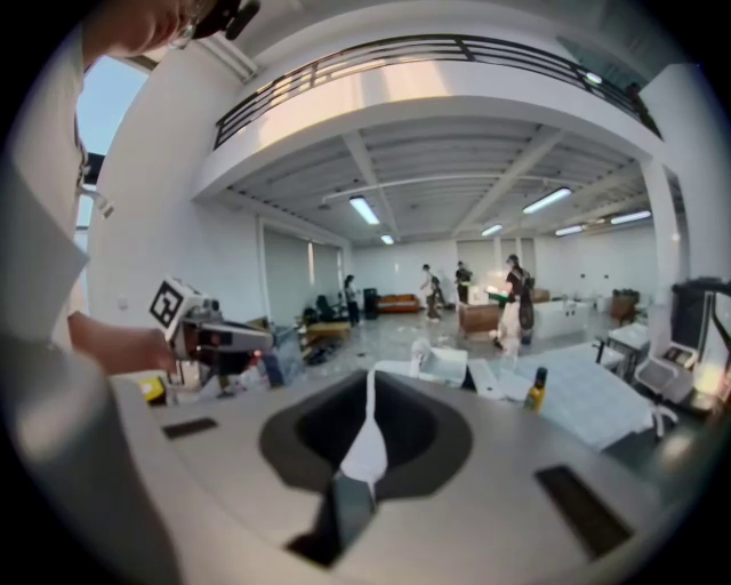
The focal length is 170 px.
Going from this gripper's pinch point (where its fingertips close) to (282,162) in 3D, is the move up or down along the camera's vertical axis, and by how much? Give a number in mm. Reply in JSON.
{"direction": "up", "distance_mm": 1510}

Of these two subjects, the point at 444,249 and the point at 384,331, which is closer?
the point at 384,331

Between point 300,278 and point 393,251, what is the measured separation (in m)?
2.896

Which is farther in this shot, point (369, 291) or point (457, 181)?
point (369, 291)

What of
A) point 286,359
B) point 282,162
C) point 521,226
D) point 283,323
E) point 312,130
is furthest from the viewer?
point 521,226

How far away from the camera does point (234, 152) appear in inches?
45.56

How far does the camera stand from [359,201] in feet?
7.418

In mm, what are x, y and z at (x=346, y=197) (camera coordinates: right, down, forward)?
(-417, -1574, 2785)

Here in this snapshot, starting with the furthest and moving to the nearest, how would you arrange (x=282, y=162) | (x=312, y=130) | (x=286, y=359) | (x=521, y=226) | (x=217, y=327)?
(x=521, y=226) > (x=286, y=359) > (x=282, y=162) > (x=312, y=130) > (x=217, y=327)

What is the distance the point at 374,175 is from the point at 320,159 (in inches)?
26.58

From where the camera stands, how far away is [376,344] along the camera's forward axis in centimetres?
363.6

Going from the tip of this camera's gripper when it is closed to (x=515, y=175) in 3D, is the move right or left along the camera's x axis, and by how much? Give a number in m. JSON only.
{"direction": "right", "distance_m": 1.942}

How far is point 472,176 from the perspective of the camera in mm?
1761

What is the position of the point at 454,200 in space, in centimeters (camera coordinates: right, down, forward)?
(171.0, -178.0, 311.2)

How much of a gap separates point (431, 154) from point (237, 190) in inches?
105.79

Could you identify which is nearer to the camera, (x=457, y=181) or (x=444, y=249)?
(x=457, y=181)

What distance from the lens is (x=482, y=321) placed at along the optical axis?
324.1 centimetres

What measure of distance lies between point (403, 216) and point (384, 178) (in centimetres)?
190.8

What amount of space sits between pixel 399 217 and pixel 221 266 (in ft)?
12.655

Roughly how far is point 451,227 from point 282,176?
482.0 centimetres

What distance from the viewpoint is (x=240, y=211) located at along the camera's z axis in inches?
86.79

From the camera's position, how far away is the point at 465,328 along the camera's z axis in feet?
10.999

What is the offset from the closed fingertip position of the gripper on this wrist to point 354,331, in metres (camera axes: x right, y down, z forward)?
(-0.423, 1.154, 4.437)

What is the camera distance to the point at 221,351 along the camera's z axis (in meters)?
0.190

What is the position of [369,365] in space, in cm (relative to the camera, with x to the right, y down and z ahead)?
(-1.8, 133.4, 279.5)

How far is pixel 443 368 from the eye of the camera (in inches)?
25.68

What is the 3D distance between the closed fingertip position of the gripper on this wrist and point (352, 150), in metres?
1.847
